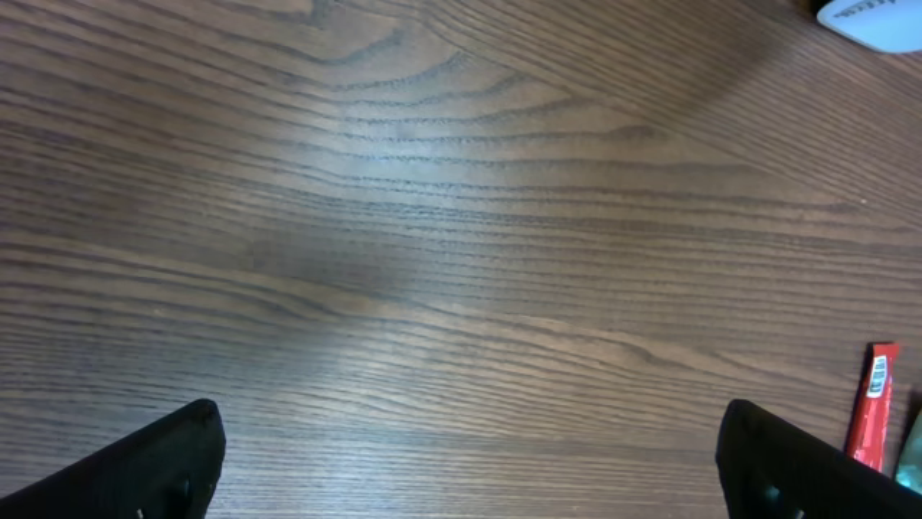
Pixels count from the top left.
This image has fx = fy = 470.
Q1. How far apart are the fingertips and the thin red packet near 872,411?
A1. 0.442 meters in a straight line.

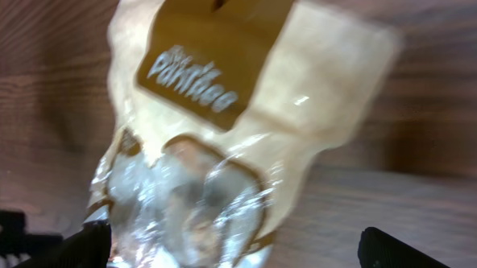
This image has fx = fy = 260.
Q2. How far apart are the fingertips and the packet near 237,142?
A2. 0.058 meters in a straight line.

